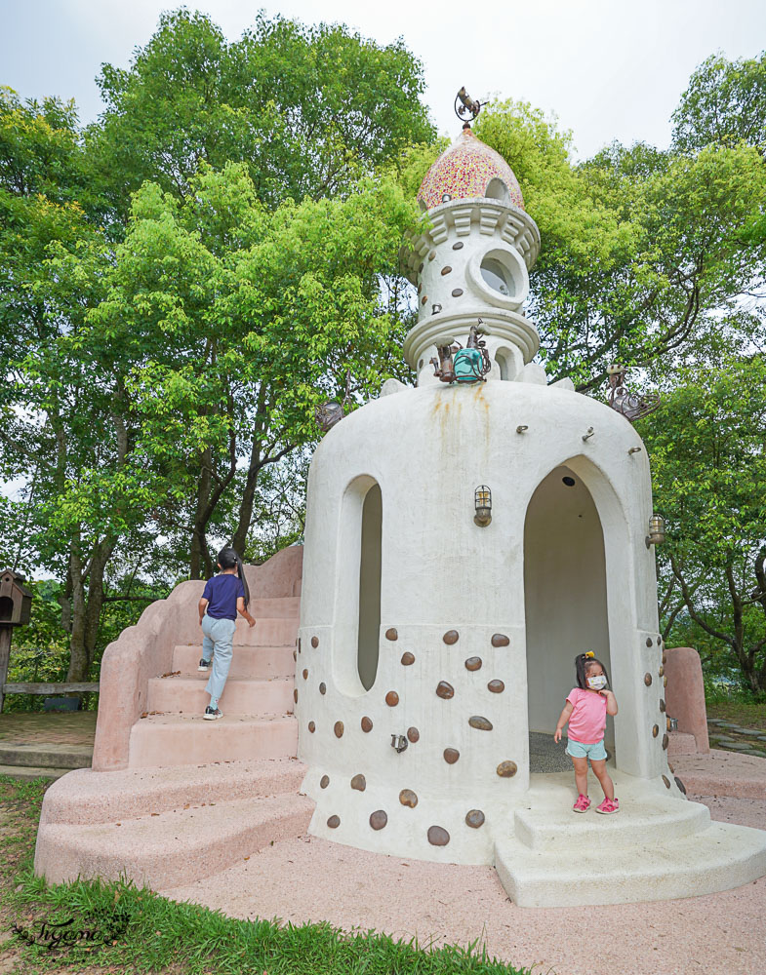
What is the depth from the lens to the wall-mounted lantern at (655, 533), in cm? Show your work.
Edge pixels: (655, 514), (655, 545)
Physical size parallel to the image plane ≈ 28.3 cm
Size in the image = 545 − 514 = 31 px
Focal length ≈ 630 px
Depth = focal length × physical size / size in the image = 630 × 28.3 / 31 = 575.1 cm
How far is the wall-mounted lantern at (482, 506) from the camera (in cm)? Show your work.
Edge pixels: (483, 485), (482, 527)
Physical size parallel to the image plane ≈ 34.3 cm
Size in the image = √((483 − 482)² + (527 − 485)²) = 42 px
Depth = focal length × physical size / size in the image = 630 × 34.3 / 42 = 514.5 cm
